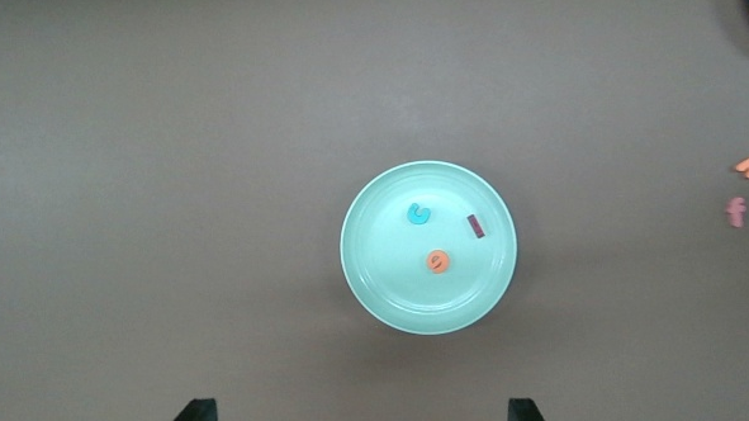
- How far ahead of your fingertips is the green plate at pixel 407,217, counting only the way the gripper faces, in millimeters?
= 407
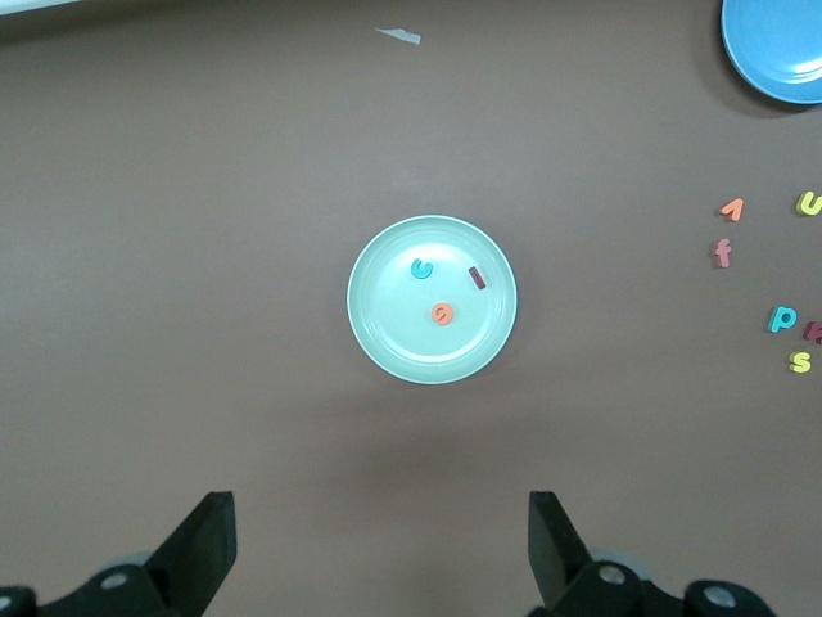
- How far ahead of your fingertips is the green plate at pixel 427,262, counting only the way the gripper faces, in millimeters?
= 438
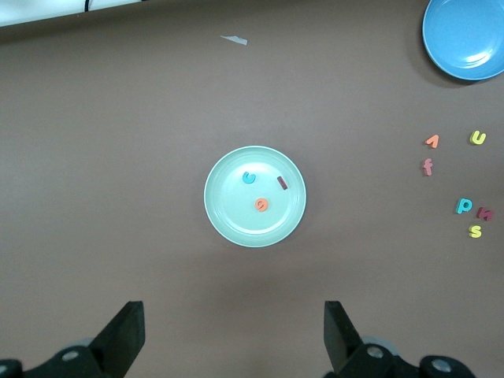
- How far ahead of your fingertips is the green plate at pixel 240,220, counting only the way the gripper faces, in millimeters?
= 445
